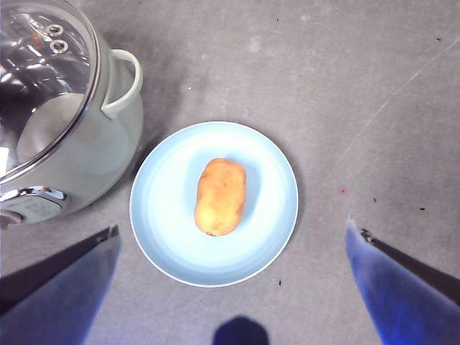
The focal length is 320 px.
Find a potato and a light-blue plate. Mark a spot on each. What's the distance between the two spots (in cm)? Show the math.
Potato: pixel (221, 195), depth ≈ 34.9 cm
Light-blue plate: pixel (165, 192), depth ≈ 40.9 cm
Difference in the image plane ≈ 7.3 cm
Depth difference = 40.9 − 34.9 = 6.0 cm
Straight-line distance = √(difference in the image plane² + depth difference²) = √(7.3² + 6.0²) = 9.4 cm
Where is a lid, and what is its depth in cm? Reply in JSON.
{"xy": [48, 48], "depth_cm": 40.4}
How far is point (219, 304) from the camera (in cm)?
36.7
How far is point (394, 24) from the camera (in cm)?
46.3
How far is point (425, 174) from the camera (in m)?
0.392
